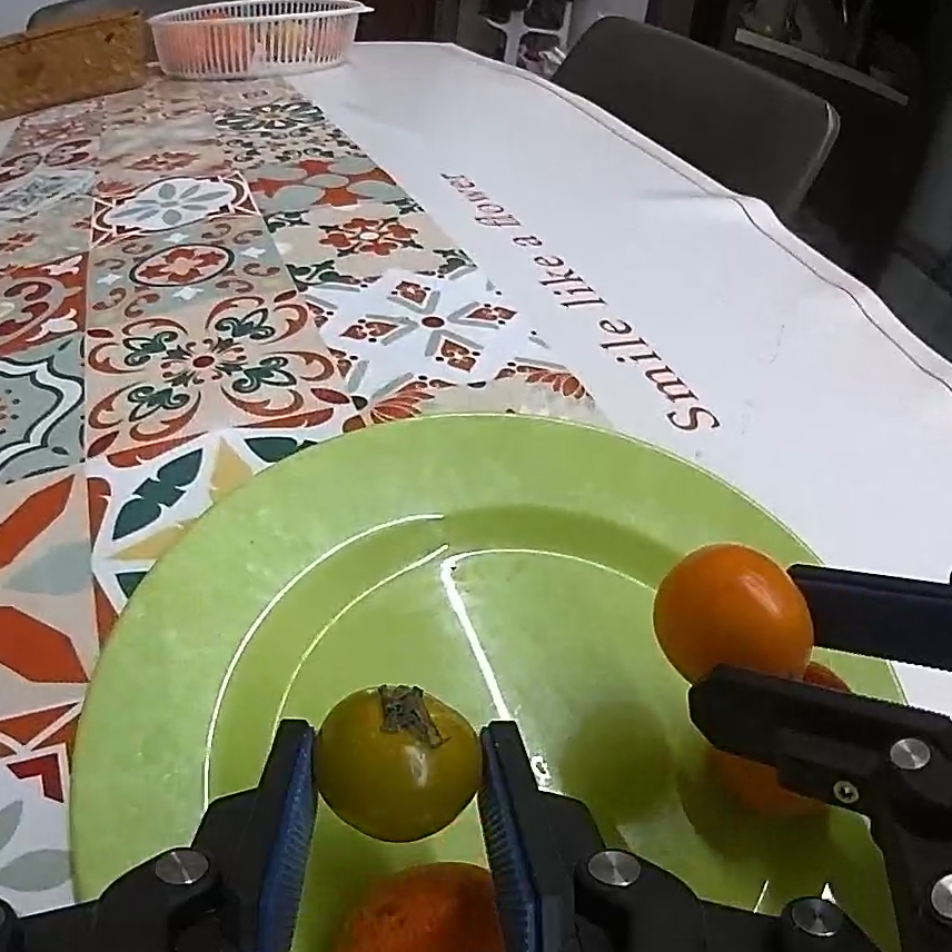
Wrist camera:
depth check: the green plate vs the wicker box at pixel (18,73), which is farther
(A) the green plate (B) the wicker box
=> (B) the wicker box
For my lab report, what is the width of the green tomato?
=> 1.1 in
